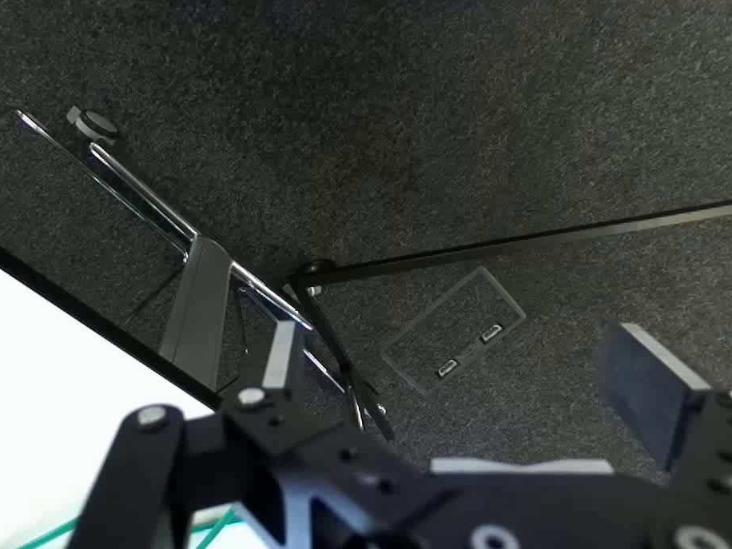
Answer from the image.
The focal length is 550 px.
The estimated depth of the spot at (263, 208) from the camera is 125cm.
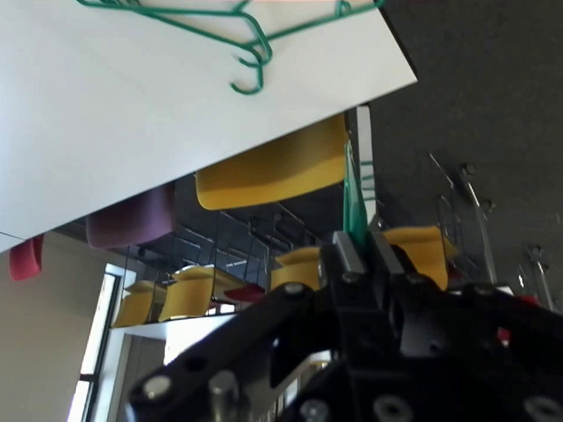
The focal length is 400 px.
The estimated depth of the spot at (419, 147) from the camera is 217cm.
